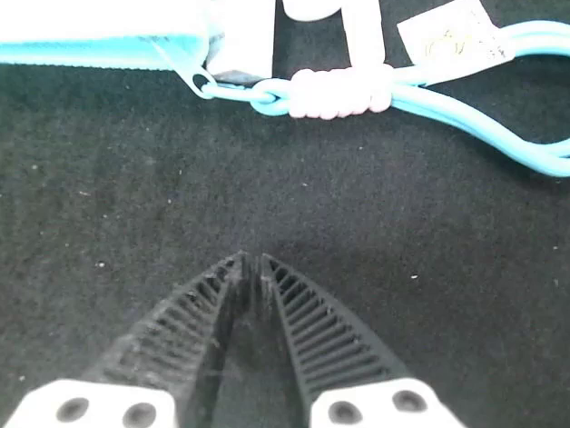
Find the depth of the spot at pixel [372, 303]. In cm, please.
Relative to the camera, the spot at pixel [372, 303] sits at a depth of 13.9cm.
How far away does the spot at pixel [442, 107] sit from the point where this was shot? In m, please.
The estimated depth of the spot at pixel [442, 107] from the camera is 0.137m.
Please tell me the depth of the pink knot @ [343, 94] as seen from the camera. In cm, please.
The depth of the pink knot @ [343, 94] is 13.6cm.
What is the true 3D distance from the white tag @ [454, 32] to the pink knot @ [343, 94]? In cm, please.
Straight-line distance, the white tag @ [454, 32] to the pink knot @ [343, 94]: 4.6cm.
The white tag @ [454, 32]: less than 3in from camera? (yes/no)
No.
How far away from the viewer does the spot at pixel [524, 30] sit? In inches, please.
The spot at pixel [524, 30] sits 5.6in from the camera.
